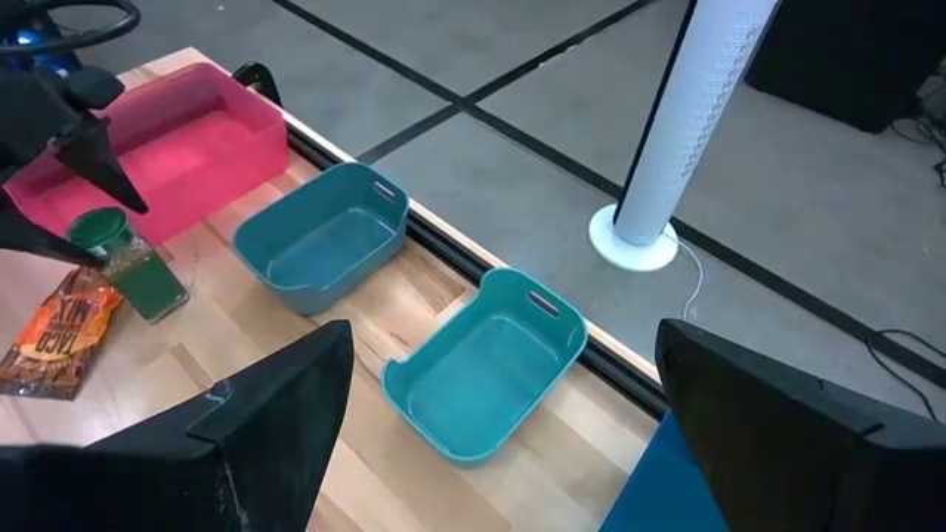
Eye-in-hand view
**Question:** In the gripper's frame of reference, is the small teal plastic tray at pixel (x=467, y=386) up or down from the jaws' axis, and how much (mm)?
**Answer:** down: 186 millimeters

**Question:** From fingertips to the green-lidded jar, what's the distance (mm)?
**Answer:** 421 millimeters

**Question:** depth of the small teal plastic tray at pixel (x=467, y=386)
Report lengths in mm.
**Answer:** 411 millimeters

